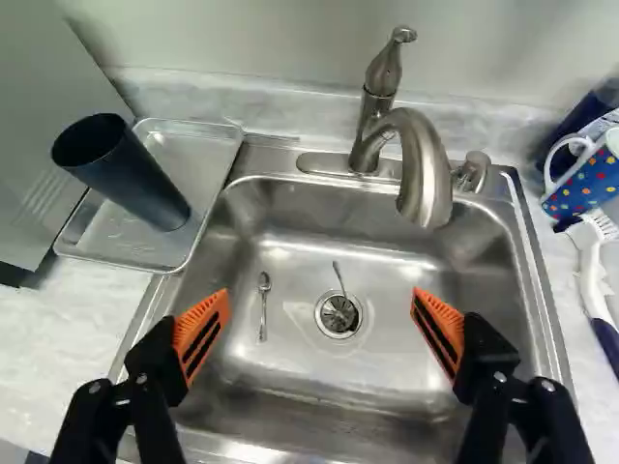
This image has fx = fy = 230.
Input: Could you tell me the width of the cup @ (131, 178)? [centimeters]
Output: About 8 cm.
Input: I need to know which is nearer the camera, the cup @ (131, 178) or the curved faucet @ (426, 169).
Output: The curved faucet.
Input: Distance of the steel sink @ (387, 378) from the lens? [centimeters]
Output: About 49 cm.
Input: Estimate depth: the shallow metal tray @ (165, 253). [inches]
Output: About 15 in.
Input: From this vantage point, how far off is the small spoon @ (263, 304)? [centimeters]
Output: About 55 cm.
